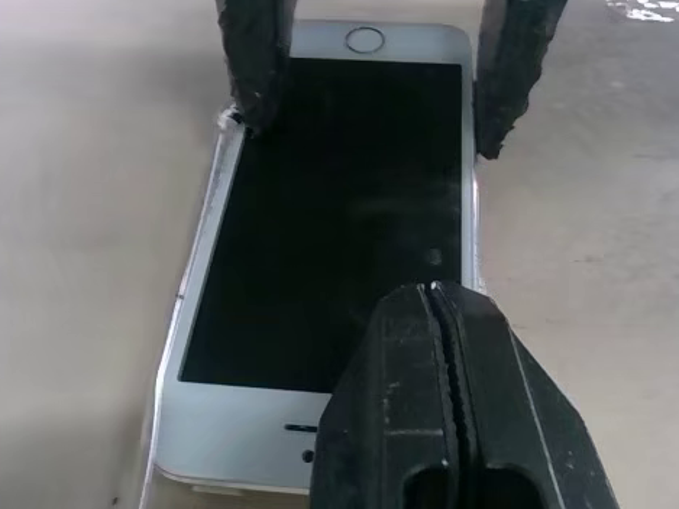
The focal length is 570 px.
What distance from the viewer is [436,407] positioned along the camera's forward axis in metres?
0.06

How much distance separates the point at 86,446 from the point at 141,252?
4.1 centimetres

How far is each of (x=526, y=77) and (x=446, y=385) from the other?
0.07 metres

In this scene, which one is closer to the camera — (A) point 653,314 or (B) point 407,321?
(B) point 407,321

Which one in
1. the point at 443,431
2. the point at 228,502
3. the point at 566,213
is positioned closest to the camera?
the point at 443,431

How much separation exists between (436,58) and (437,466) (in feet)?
0.38

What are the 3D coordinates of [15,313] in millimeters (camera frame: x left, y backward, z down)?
(64, -115, 12)

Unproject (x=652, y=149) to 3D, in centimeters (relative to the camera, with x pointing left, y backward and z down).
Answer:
(-7.9, -14.0, -2.7)

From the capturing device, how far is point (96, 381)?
105mm

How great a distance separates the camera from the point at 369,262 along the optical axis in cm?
10.8

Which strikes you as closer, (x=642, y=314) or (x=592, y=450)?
(x=592, y=450)

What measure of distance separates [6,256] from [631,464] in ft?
0.42

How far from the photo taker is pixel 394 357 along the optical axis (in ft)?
0.23

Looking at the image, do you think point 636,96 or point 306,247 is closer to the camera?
point 306,247

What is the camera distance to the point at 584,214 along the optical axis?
0.13 meters

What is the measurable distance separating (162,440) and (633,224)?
0.350ft

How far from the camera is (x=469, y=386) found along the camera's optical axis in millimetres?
64

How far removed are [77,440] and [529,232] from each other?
0.10 metres

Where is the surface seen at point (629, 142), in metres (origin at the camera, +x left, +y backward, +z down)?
(-0.074, -0.142, -0.029)

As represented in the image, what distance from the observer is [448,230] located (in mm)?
115

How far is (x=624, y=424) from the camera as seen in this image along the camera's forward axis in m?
0.10

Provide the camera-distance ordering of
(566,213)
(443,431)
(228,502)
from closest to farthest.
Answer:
(443,431) → (228,502) → (566,213)

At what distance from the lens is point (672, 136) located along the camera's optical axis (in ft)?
0.47
